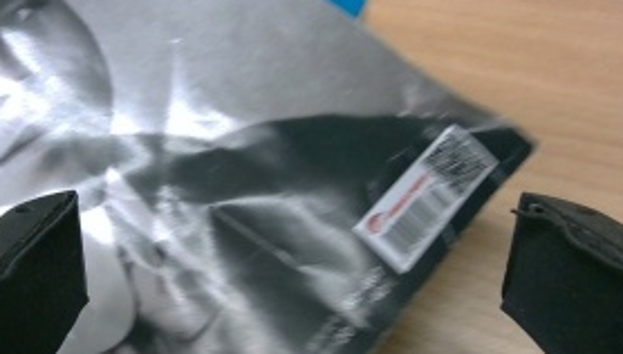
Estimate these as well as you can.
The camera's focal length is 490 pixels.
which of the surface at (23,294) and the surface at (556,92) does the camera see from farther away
surface at (556,92)
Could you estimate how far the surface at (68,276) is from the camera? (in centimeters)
7.7
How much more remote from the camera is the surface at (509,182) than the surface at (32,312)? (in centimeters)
10.0
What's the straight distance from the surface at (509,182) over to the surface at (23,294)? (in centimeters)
14.7
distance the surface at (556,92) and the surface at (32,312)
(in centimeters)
17.7
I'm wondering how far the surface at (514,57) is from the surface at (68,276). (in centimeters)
17.5
